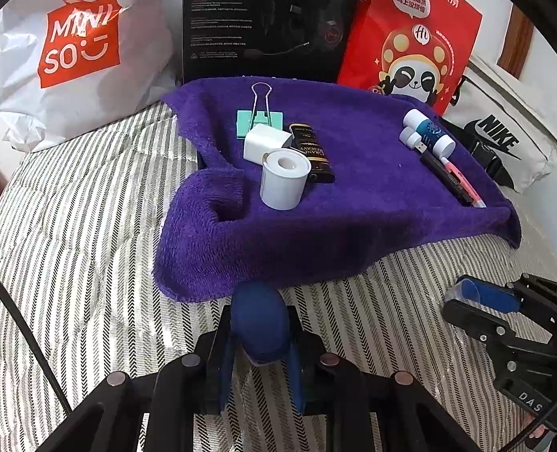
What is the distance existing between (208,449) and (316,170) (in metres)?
0.19

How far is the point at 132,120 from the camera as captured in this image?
22.4 centimetres

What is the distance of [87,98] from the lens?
0.17 meters

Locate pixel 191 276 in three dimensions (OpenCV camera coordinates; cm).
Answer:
(-4.4, 2.6, 11.8)

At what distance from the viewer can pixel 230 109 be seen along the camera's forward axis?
0.23 metres

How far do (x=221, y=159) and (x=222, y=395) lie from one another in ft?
0.42

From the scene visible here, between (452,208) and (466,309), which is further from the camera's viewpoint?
(452,208)

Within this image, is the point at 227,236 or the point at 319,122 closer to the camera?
the point at 227,236

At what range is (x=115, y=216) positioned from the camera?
0.15 m

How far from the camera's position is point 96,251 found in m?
0.13

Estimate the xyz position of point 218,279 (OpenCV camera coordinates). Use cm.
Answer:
(-3.1, 2.7, 12.2)

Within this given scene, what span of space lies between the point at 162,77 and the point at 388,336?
0.34 m

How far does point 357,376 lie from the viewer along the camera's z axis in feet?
0.21

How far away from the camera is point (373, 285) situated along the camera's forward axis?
0.479ft

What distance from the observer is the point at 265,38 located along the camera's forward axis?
23.5 cm

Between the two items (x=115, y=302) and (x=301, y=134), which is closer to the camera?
(x=115, y=302)

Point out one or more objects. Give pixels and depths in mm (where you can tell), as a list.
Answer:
- black cable (17, 314)
- white Miniso bag (78, 52)
- white-blue bottle (429, 132): 262 mm
- black pen (445, 178): 230 mm
- purple towel (363, 196): 188 mm
- white roll (285, 180): 144 mm

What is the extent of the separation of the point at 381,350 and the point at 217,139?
18.3 centimetres
